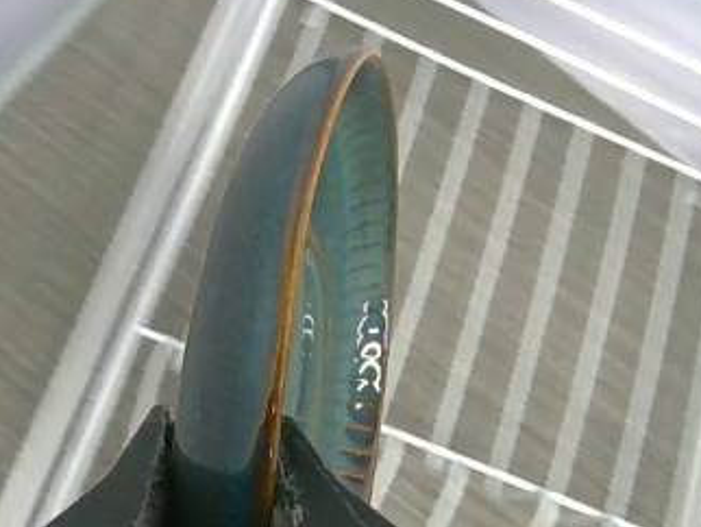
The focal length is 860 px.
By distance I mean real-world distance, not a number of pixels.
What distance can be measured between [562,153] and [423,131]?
0.078 meters

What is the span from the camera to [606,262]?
46.4 cm

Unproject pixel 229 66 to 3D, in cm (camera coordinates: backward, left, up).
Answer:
(-42.8, 6.1, 9.8)

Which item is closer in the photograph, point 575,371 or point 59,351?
point 59,351

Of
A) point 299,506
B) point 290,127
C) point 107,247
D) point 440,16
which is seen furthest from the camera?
point 440,16

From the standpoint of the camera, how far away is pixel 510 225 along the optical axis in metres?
0.452

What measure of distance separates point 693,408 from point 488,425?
0.115 m

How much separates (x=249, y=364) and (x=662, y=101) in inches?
15.87

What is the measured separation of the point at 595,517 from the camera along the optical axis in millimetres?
421

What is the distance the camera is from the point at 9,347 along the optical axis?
1.166ft

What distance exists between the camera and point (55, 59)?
0.401 metres

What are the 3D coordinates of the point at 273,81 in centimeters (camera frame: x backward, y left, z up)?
(-43.3, 3.9, 9.0)

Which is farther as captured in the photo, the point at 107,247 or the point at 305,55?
the point at 305,55

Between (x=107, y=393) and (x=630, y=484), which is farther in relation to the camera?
(x=630, y=484)

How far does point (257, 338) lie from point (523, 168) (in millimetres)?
374

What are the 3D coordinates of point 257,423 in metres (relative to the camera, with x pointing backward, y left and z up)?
(-0.106, 0.012, -0.020)

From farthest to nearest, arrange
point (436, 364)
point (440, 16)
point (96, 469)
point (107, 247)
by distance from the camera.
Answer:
point (440, 16) > point (436, 364) > point (107, 247) > point (96, 469)

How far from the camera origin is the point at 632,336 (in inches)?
17.96

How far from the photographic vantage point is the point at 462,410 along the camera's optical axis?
415mm

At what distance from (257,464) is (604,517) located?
35.6 cm

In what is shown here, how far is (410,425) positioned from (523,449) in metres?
0.059

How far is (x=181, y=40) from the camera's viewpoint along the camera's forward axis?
42.5cm

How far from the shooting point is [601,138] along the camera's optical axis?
48.3 centimetres
